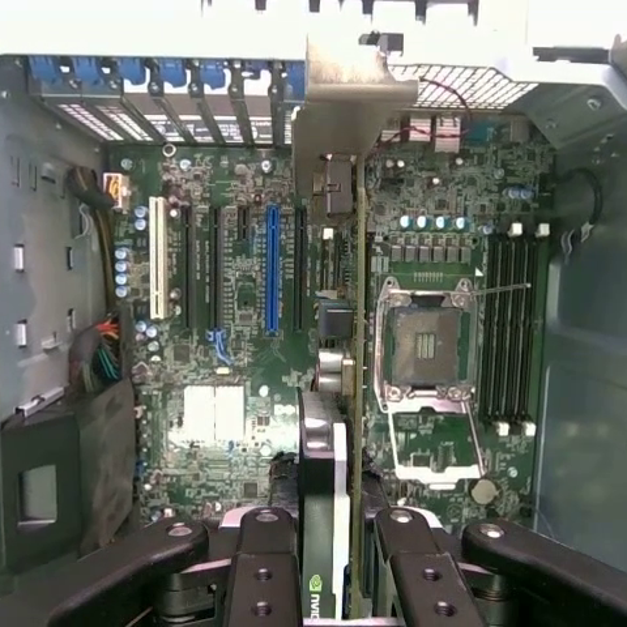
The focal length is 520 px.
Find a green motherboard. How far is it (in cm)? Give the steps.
Pixel: (225, 355)
Opposite edges: (134, 345), (541, 322)
Apparent size = √((541 - 134)² + (345 - 322)²) = 408 px
Physical size ≈ 30.4 cm
Depth = focal length × physical size / apparent size = 520 × 30.4 / 408 = 38.7 cm
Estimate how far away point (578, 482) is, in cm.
33.9
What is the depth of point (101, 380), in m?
0.33
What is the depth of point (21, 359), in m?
0.26
